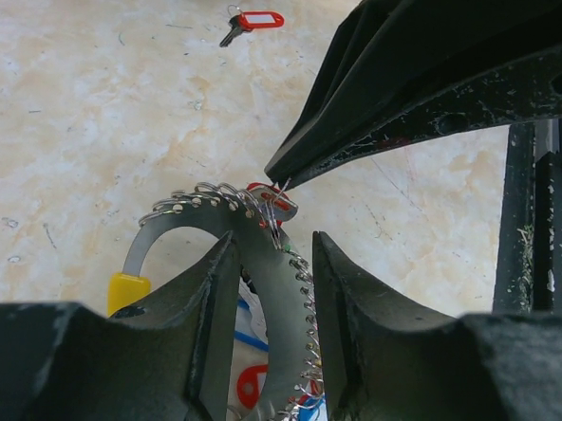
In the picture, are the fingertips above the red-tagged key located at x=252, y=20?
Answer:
No
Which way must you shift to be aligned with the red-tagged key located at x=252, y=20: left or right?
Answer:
Left
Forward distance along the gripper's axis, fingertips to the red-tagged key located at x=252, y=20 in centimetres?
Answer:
29.3cm
